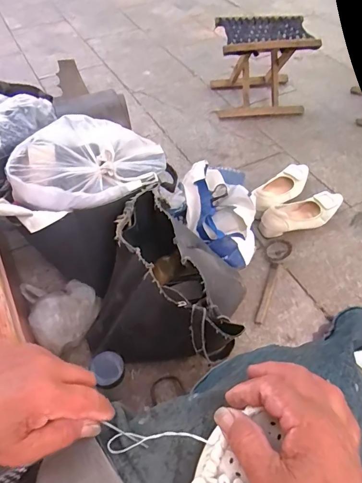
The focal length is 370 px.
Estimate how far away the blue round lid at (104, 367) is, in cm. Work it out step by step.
Opposite edges: (107, 351), (107, 388)
Actual size across the line of sight ≈ 6.5 cm
Apparent size = 388 - 351 = 37 px
Depth = focal length * actual size / apparent size = 370 * 6.5 / 37 = 65.0 cm
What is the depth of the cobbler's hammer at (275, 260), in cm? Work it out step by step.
Opposite edges: (287, 240), (255, 323)
Actual size across the line of sight ≈ 20.7 cm
Apparent size = sqrt((287 - 255)^2 + (323 - 240)^2) = 89 px
Depth = focal length * actual size / apparent size = 370 * 20.7 / 89 = 86.1 cm
